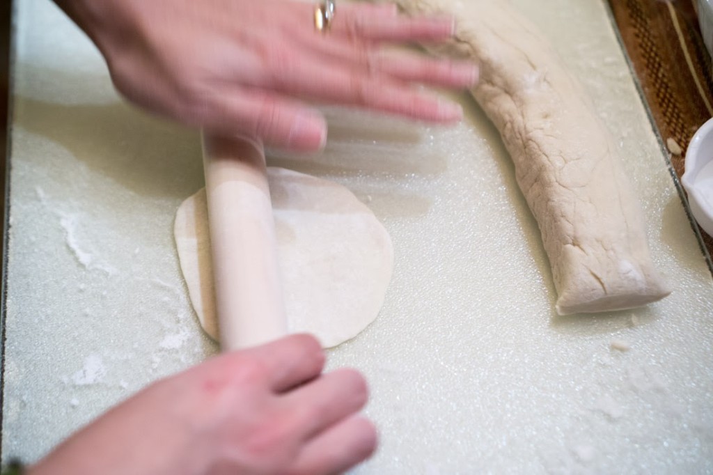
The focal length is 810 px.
Identify the one closer to the camera: the spot at [587, 287] or the spot at [598, 90]. the spot at [587, 287]
Is the distance from the camera to the spot at [654, 57] greater than the distance to the rolled dough disc? Write 1 for yes and 0 for no. 1
Give me the depth of the wooden rolling pin at pixel [241, 242]. In inches, please. ~12.3 inches
Judging from the image, how far is the rolled dough disc at pixel [306, 255] from the wooden rolling pin at pixel [241, 242] in inches? ~1.5 inches
Tell me the distance from the camera to the spot at [549, 391]. In inches, please. ~13.1 inches
